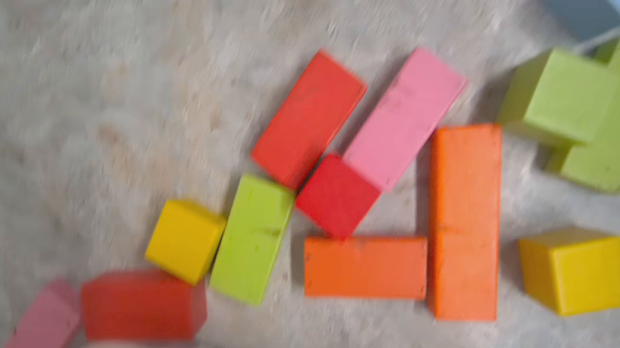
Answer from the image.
<question>If a banner gradually covered the image from the bottom up, which of the green block seen at (x=257, y=218) or the yellow cube seen at (x=575, y=273) would be hidden first?</question>
<answer>The yellow cube</answer>
<question>From the camera's spot, on which side of the green block seen at (x=257, y=218) should I tell someone to look for the yellow cube seen at (x=575, y=273), right or left?</question>
<answer>Right</answer>
<question>Which direction word would mislead someone about where the green block seen at (x=257, y=218) is relative to the yellow cube seen at (x=575, y=273), left or right?</question>
<answer>Right</answer>
